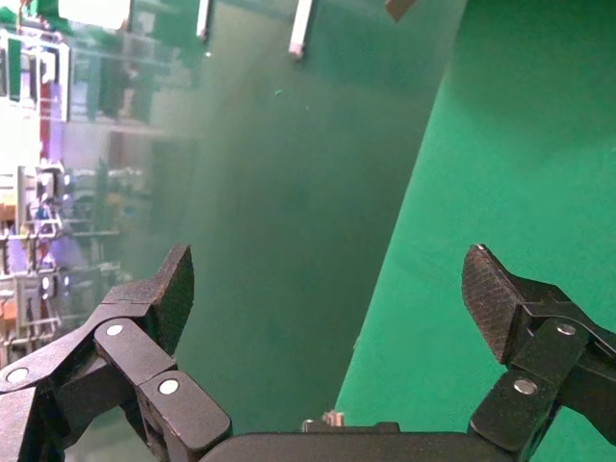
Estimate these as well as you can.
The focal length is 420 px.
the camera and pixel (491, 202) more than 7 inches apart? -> Yes
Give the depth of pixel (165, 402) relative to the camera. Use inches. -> 3.2 inches
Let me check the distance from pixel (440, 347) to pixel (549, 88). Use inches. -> 9.3 inches
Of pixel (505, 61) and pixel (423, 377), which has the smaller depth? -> Pixel (505, 61)
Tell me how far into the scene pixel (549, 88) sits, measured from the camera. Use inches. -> 12.0 inches
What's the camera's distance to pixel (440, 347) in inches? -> 15.5 inches
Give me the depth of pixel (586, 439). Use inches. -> 12.1 inches
